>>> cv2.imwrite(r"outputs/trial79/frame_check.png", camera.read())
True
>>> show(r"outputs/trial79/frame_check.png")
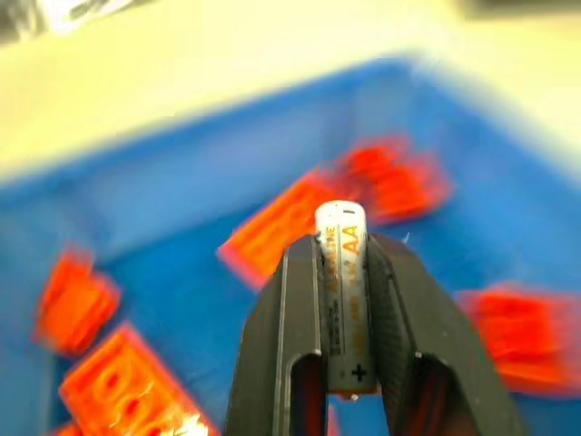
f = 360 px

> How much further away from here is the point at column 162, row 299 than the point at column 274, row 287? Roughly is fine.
around 11 cm
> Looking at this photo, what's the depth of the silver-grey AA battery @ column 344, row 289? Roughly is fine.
around 8 cm
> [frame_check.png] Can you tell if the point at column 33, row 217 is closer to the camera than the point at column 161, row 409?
no
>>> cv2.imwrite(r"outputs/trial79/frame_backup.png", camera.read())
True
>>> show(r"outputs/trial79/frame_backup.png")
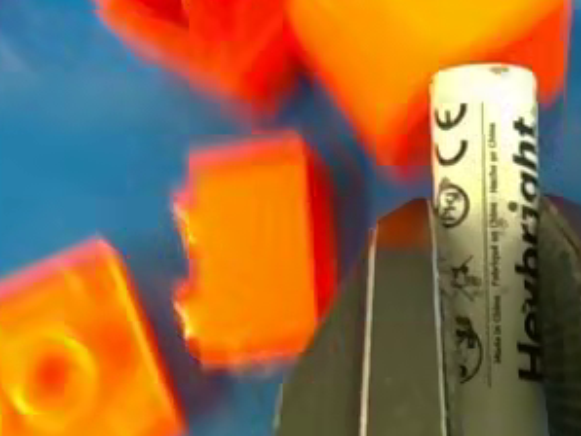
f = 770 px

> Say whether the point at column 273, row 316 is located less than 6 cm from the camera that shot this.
no
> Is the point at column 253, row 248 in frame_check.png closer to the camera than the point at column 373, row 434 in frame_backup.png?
no
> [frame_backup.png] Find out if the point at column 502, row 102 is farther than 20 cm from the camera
no
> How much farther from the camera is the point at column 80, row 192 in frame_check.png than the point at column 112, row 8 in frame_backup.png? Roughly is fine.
4 cm
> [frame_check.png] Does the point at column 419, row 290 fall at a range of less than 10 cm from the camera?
yes
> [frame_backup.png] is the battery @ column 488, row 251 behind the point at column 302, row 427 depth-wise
yes
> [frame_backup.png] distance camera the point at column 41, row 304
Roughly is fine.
around 12 cm
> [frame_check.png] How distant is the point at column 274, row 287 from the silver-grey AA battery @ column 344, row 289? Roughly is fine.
around 2 cm
